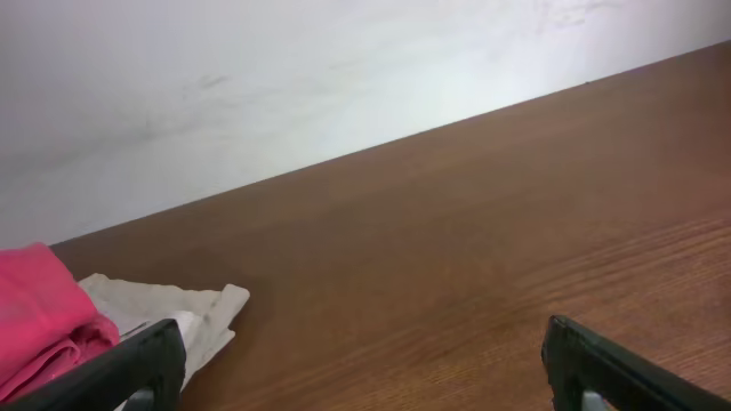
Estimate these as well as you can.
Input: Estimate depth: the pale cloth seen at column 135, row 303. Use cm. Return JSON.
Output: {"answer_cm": 38.8}
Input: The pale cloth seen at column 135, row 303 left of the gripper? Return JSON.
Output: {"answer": true}
